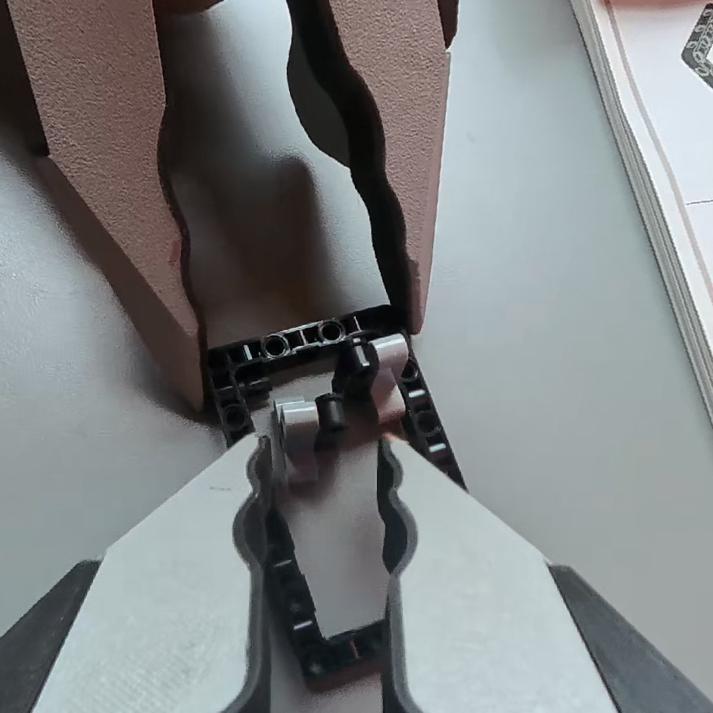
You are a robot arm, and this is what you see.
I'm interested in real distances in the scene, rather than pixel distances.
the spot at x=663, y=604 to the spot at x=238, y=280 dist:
0.148 meters
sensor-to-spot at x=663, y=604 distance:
0.160 meters
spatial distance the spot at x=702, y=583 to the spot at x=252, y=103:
0.193 meters
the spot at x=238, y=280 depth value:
0.181 meters
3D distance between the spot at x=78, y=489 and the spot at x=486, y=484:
0.108 meters
